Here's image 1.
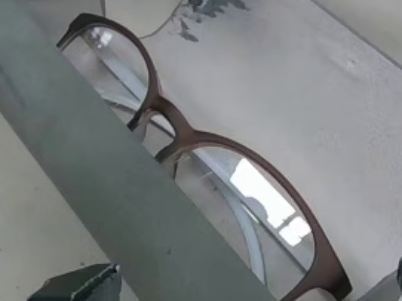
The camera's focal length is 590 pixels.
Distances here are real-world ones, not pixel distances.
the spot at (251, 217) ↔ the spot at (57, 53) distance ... 7 centimeters
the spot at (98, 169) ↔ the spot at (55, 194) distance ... 3 centimeters
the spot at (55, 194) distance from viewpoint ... 17 centimeters
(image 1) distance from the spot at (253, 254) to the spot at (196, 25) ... 11 centimeters
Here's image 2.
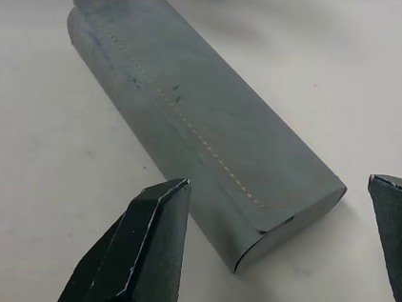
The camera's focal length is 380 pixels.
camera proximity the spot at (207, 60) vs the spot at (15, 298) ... The spot at (15, 298)
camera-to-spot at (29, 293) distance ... 12 centimeters
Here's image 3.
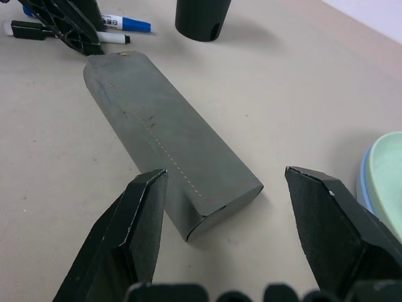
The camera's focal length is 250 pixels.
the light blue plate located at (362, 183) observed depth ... 18 centimeters
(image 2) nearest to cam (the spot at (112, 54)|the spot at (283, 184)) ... The spot at (283, 184)
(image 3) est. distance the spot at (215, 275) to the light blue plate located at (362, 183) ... 13 centimeters
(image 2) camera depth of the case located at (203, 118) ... 15 centimeters
